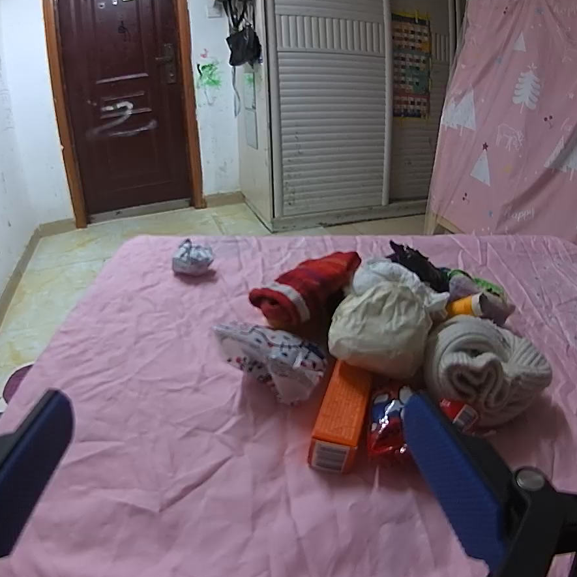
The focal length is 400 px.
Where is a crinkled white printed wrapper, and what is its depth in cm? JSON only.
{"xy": [281, 360], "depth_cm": 21.9}
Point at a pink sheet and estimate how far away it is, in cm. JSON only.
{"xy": [183, 548], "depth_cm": 15.5}
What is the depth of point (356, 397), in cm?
20.8
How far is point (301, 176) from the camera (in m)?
2.205
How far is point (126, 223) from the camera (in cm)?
260.7
